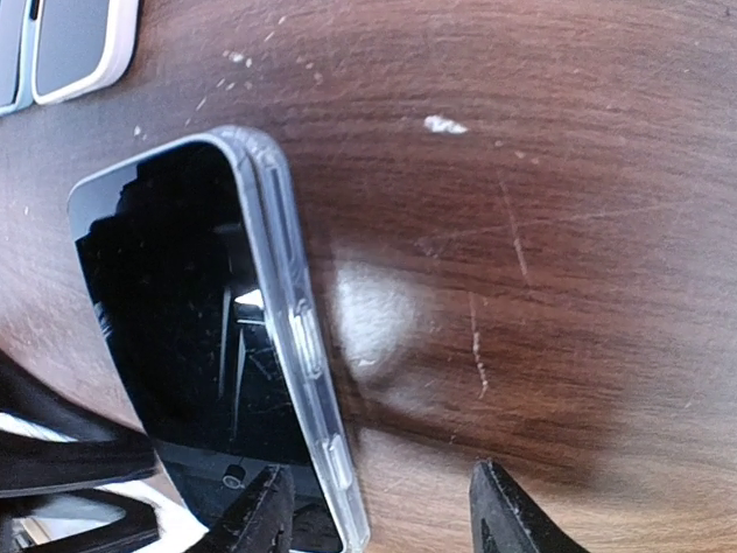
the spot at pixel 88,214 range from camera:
0.10 meters
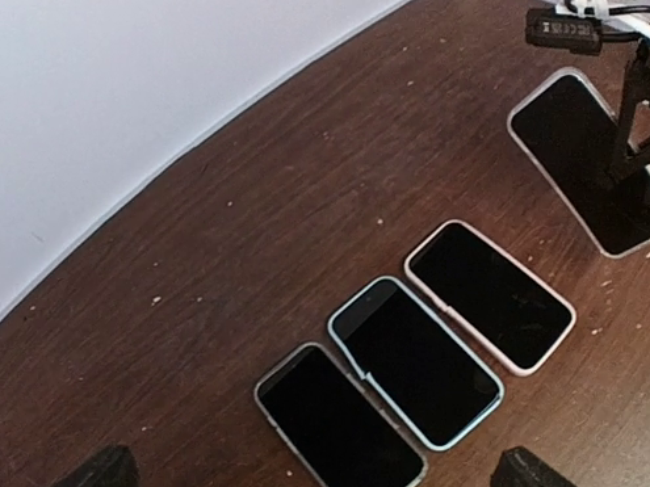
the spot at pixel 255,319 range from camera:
0.41 meters
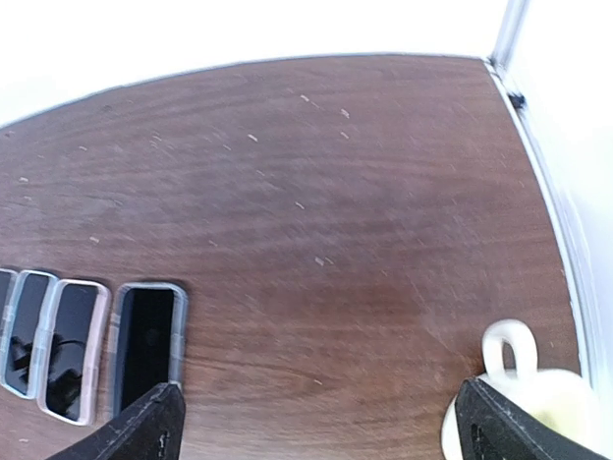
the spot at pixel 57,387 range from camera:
0.25 meters
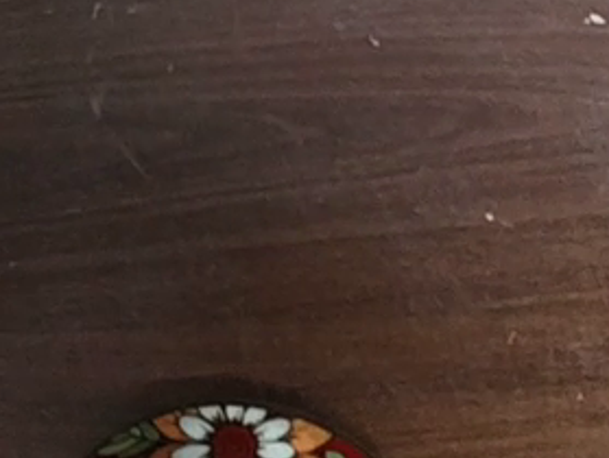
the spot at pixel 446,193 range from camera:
0.34 meters
